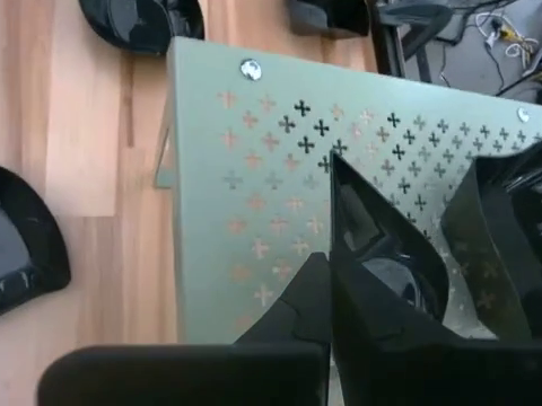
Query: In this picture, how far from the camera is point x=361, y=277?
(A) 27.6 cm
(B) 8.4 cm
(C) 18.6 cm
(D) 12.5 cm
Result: (B) 8.4 cm
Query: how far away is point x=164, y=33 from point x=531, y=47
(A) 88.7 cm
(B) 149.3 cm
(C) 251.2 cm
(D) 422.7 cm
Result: (C) 251.2 cm
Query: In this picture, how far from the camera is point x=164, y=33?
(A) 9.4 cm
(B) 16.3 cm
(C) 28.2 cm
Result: (C) 28.2 cm
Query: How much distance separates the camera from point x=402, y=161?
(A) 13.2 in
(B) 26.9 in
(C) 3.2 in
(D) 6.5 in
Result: (D) 6.5 in
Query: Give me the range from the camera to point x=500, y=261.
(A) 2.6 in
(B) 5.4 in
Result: (B) 5.4 in
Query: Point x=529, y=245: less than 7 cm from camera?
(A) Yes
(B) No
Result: (B) No
